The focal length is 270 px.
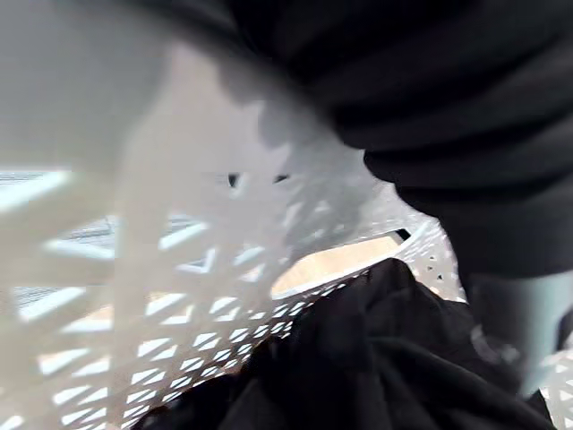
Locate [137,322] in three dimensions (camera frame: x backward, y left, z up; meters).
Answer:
(-0.075, 0.043, -0.027)

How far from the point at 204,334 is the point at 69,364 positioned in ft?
0.133

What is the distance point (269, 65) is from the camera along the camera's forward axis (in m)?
0.047

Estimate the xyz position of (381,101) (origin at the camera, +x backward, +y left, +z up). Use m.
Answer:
(-0.049, -0.016, 0.022)

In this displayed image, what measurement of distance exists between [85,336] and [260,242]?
50 mm

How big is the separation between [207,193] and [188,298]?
4.0cm

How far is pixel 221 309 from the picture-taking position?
0.096m

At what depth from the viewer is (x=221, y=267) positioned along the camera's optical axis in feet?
0.256

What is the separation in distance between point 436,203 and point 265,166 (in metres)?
0.040

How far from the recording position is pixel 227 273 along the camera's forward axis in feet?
0.271

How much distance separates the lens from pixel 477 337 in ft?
0.299

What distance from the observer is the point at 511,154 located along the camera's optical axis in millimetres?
46

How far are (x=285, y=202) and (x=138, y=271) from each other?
38 mm

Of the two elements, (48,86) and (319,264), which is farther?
(319,264)

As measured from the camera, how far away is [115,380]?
0.092 meters

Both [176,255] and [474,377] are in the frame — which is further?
[474,377]

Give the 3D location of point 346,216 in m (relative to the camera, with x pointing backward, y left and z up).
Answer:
(-0.099, -0.019, 0.002)

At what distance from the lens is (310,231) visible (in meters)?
0.093

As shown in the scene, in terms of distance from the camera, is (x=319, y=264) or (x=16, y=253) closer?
(x=16, y=253)

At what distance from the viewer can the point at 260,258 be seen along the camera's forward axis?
8.8 centimetres

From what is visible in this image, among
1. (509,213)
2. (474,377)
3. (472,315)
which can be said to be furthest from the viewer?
(474,377)

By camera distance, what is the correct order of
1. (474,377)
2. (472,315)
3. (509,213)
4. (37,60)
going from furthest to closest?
(474,377) > (472,315) > (509,213) > (37,60)

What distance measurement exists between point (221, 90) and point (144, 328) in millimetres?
70
